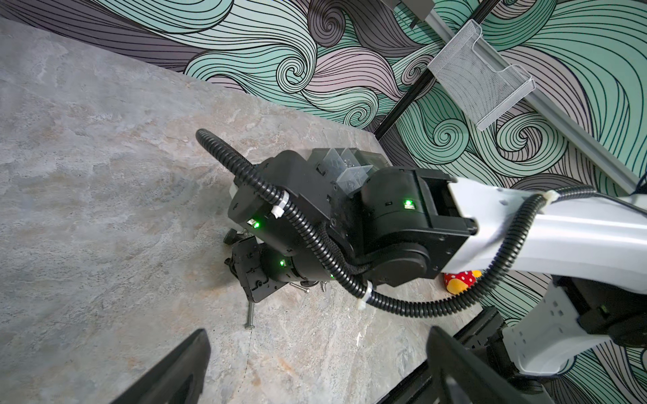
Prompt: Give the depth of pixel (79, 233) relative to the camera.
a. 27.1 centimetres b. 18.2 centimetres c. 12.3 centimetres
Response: a. 27.1 centimetres

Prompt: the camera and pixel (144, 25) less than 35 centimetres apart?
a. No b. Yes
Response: a. No

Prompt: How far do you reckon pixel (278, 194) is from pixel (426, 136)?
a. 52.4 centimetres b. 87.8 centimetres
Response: b. 87.8 centimetres

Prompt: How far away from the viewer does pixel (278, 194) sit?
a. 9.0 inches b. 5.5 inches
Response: b. 5.5 inches

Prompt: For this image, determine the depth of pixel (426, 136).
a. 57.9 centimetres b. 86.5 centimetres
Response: b. 86.5 centimetres

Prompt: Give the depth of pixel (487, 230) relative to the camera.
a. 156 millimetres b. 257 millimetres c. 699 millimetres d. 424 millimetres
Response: a. 156 millimetres

